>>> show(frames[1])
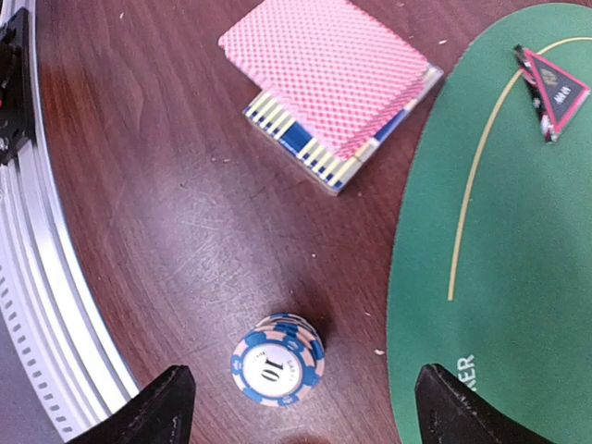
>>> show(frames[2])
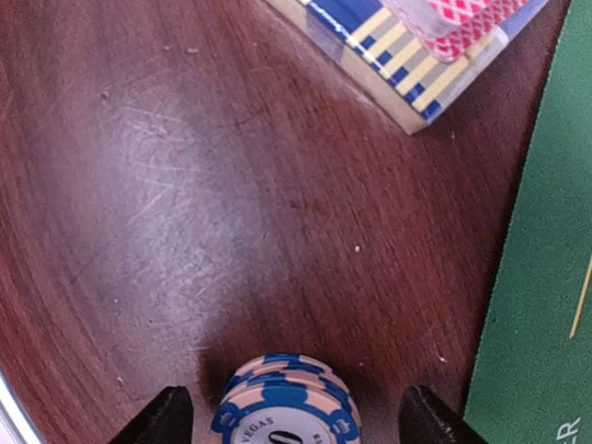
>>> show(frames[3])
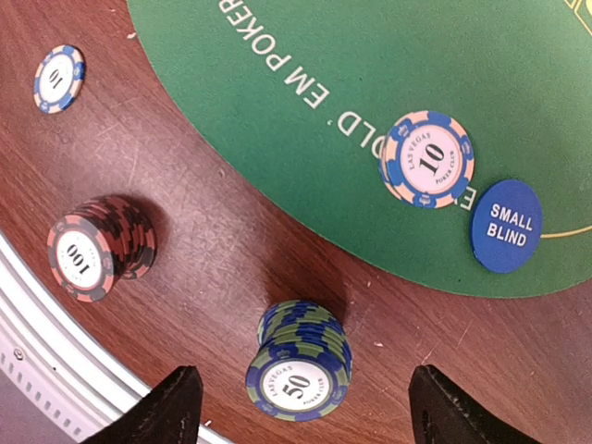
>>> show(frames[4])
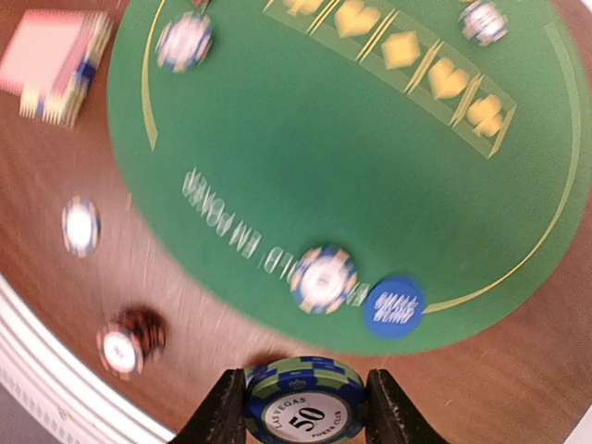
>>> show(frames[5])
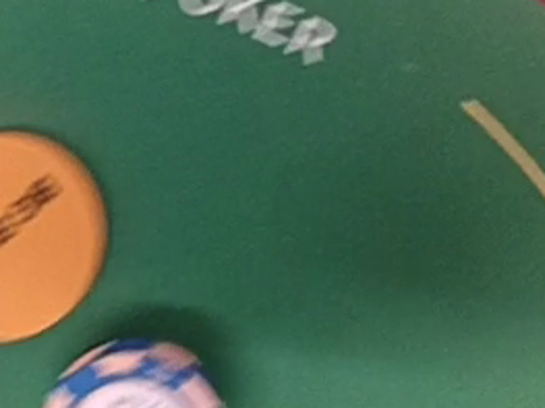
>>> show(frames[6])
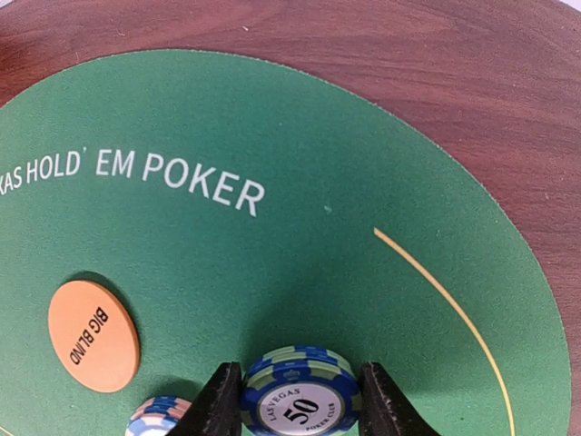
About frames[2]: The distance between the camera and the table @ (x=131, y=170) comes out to 10.0 centimetres.
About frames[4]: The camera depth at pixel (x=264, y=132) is 21.8 centimetres.
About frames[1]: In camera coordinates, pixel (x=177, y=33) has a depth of 18.4 centimetres.
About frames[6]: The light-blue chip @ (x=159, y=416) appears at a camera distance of 8.8 centimetres.
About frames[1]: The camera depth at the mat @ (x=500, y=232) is 15.6 centimetres.
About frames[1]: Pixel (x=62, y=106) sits 19.2 centimetres from the camera.
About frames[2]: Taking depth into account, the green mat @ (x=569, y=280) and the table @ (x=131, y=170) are 13.8 centimetres apart.
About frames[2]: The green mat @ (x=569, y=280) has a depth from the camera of 9.4 centimetres.
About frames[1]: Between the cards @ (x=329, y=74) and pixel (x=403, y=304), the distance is 12.3 centimetres.
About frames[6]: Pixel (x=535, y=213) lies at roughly 9.8 centimetres from the camera.
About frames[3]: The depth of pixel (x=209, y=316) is 15.1 centimetres.
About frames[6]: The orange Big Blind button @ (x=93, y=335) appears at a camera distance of 10.0 centimetres.
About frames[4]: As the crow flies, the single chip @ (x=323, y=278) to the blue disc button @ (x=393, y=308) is 6.3 centimetres.
